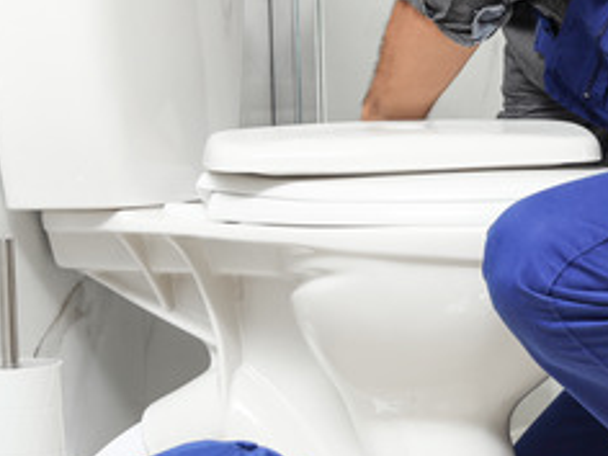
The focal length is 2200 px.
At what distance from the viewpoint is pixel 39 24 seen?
217cm

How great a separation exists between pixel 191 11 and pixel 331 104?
405mm

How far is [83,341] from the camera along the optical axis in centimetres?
237

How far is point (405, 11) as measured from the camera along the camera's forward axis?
96.9 inches

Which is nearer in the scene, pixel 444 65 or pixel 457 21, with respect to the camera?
pixel 457 21

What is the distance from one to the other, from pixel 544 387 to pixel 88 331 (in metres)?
0.54

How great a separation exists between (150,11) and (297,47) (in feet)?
1.53

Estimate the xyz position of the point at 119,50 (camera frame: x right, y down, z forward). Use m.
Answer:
(-0.18, -0.17, 2.19)

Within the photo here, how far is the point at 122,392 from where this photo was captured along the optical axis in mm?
2432

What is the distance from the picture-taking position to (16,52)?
7.15ft

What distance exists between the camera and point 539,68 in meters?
2.22

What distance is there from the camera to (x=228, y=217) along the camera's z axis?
204 cm

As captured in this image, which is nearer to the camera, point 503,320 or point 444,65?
point 503,320

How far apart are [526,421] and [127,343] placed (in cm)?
46

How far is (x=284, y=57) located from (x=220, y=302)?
1.78 ft

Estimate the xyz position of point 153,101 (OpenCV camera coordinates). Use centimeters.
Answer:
(-15, -13, 223)

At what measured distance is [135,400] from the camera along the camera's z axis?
2456mm

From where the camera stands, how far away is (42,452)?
6.81 ft

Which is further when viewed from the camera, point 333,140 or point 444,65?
point 444,65

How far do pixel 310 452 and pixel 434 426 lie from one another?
0.58ft

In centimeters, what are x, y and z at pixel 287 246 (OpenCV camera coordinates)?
(-1, 2, 197)
